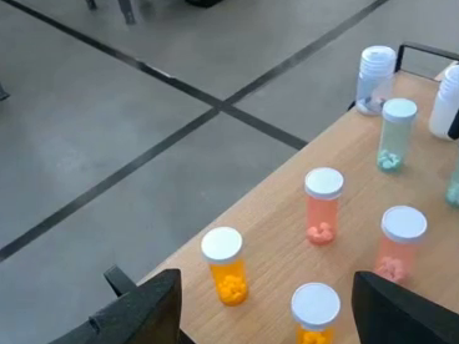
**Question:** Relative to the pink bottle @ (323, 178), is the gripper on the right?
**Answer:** no

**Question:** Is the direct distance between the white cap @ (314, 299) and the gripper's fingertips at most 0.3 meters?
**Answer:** yes

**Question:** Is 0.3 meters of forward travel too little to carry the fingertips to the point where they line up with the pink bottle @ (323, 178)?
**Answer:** no

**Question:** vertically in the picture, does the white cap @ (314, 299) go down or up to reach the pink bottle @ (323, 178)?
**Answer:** up

